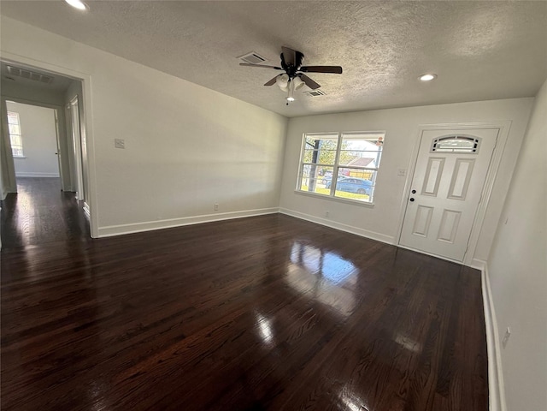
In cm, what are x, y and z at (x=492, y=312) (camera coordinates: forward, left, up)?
(210, -214, -104)

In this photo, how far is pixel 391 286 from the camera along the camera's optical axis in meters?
2.63

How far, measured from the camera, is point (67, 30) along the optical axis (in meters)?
2.45

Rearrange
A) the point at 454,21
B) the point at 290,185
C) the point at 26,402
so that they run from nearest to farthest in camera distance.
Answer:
the point at 26,402, the point at 454,21, the point at 290,185

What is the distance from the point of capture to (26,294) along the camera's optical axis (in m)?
1.90

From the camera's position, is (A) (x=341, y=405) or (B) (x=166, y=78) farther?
(B) (x=166, y=78)

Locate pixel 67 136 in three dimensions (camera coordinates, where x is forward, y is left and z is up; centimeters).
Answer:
(557, 534, 178)

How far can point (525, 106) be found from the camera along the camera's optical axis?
305cm

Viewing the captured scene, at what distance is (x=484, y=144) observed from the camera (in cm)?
337

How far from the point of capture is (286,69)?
8.33ft

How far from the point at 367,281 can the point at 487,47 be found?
2656 mm

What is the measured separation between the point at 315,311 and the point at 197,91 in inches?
156

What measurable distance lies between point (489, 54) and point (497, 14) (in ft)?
2.16

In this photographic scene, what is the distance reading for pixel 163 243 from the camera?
10.7 ft

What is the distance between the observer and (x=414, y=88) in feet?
10.3

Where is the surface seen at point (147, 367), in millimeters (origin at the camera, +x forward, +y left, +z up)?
(1357, 794, -1020)

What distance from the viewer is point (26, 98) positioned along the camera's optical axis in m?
4.90

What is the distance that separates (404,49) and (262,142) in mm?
3509

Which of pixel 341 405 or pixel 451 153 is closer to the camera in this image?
pixel 341 405

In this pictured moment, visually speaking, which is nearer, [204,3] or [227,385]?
[227,385]

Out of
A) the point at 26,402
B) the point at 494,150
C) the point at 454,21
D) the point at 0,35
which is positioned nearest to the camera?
the point at 26,402

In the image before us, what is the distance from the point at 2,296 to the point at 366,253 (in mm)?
4306

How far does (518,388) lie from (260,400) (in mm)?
1362
